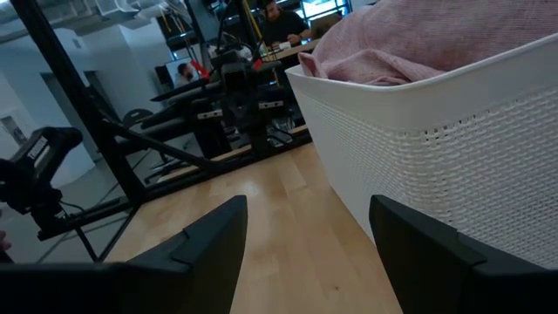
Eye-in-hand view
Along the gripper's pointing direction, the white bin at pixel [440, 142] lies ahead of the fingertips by 2.6 in.
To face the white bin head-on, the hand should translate 3.4 in to the right and 0.2 in up.
